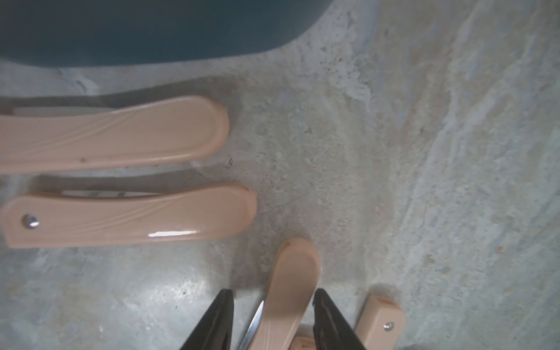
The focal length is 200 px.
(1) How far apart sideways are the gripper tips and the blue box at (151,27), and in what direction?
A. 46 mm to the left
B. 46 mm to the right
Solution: A. 46 mm to the left
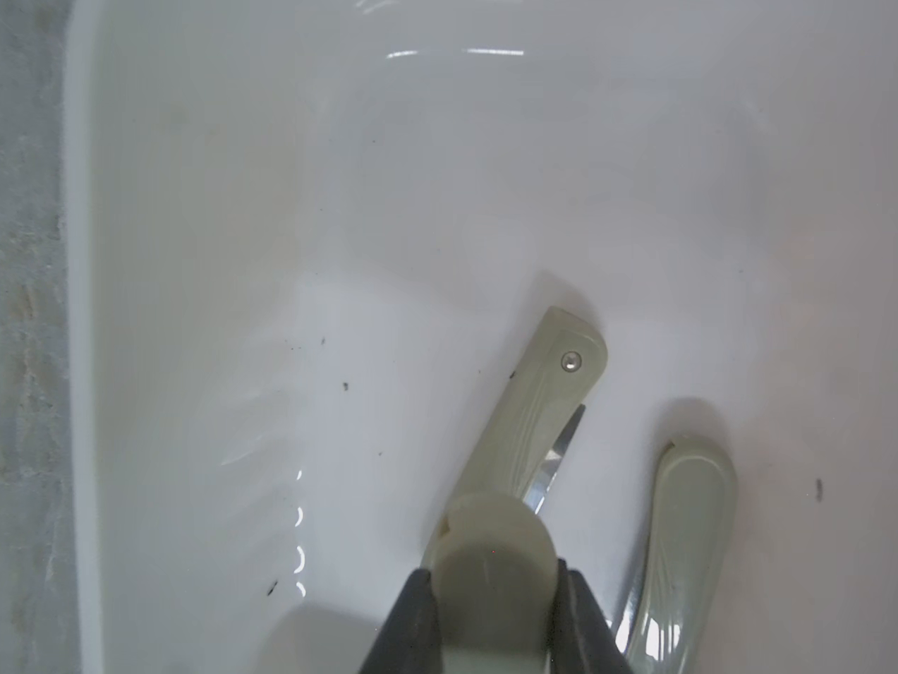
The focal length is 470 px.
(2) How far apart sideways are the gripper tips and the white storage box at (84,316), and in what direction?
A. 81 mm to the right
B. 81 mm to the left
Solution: B. 81 mm to the left
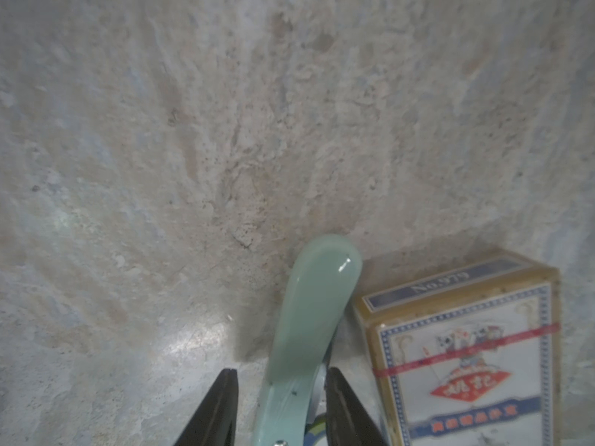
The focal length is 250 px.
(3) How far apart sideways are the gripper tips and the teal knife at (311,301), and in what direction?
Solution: 10 mm to the right
